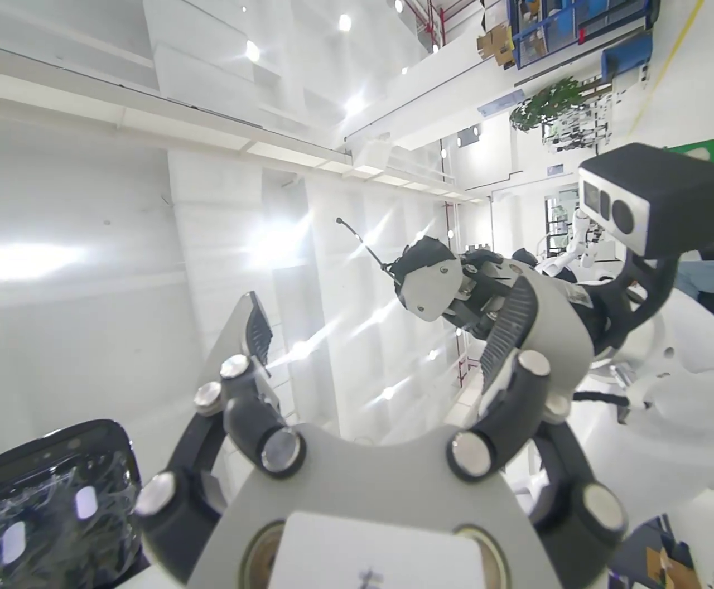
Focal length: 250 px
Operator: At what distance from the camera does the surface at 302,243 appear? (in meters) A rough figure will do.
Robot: About 5.77 m from the camera.
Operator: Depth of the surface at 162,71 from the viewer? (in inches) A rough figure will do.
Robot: About 145 in from the camera.
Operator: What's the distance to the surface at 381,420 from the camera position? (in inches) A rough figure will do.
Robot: I'd say 239 in.
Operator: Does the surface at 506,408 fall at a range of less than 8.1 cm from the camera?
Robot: Yes
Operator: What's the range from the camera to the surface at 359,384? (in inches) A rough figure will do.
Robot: 229 in or so.
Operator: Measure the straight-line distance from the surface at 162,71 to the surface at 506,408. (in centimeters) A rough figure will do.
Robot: Estimated: 574 cm.
